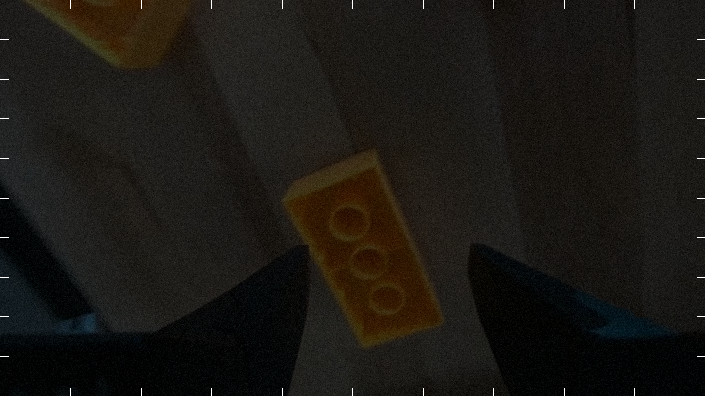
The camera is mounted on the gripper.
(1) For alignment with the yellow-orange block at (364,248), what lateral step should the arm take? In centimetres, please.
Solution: Roughly 0.9 cm to the left for the yellow-orange block at (364,248).
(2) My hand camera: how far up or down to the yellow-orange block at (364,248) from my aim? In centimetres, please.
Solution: A correction of 0.1 cm up.
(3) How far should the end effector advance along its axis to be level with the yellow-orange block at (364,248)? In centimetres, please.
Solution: About 0.6 cm, forward only.
